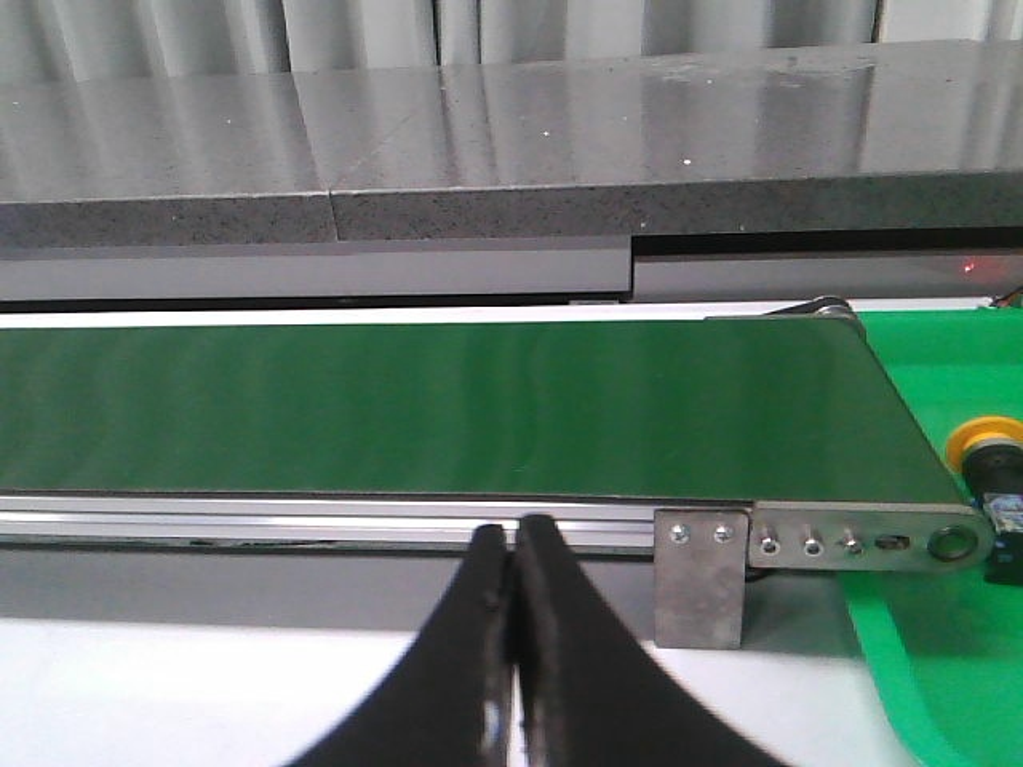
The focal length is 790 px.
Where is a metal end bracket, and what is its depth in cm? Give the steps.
Pixel: (702, 577)
Edge pixels: (654, 579), (744, 579)
Size in pixels = 744 - 654 = 90 px
True size ≈ 3.3 cm
Depth = focal length · true size / size in pixels = 790 · 3.3 / 90 = 29.0 cm
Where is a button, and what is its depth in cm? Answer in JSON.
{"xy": [995, 481], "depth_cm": 34.0}
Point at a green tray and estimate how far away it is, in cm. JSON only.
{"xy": [943, 641], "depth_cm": 30.4}
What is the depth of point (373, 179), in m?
0.597
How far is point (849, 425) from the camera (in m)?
0.319
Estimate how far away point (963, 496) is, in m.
0.278
